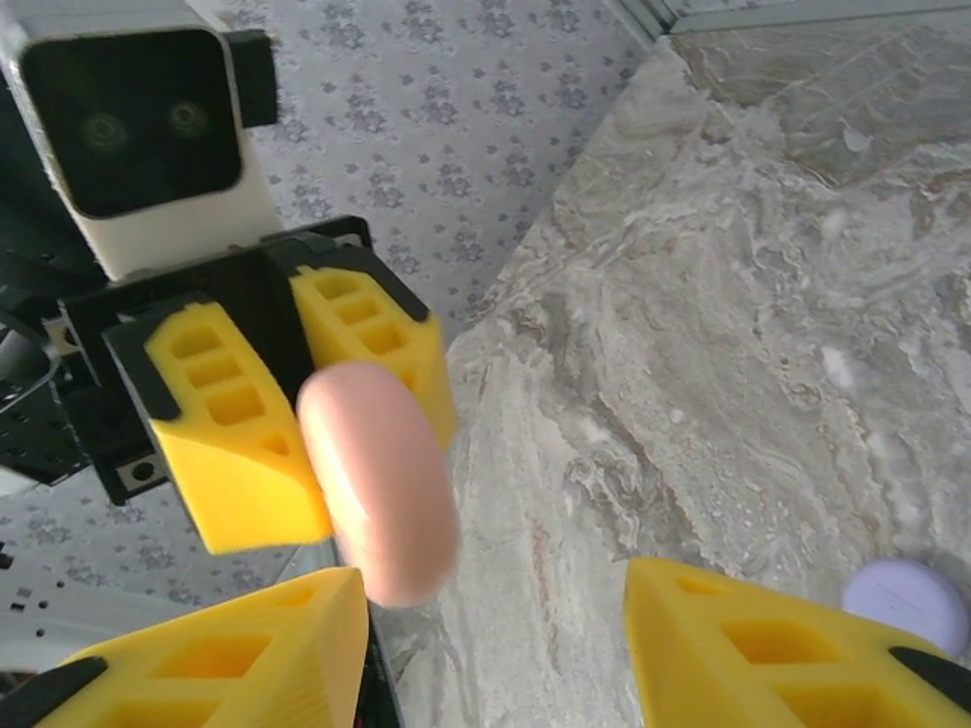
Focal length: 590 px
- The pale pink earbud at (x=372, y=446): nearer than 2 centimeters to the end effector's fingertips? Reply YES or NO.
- NO.
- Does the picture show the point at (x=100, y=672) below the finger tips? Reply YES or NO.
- YES.
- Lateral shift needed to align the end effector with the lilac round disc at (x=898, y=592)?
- 19 centimeters to the right.
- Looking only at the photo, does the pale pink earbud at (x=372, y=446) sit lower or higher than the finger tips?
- Higher.
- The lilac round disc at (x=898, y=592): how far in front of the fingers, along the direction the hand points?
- 13 centimeters.
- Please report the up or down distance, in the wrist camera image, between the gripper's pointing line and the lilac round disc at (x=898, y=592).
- 14 centimeters down.
